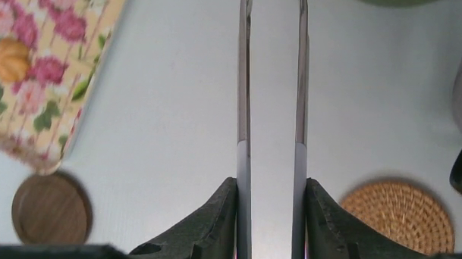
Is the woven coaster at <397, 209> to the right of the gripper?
yep
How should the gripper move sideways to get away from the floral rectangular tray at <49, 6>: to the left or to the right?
right
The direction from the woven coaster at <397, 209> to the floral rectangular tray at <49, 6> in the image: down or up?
up
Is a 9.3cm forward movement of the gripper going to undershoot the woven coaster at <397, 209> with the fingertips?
nope
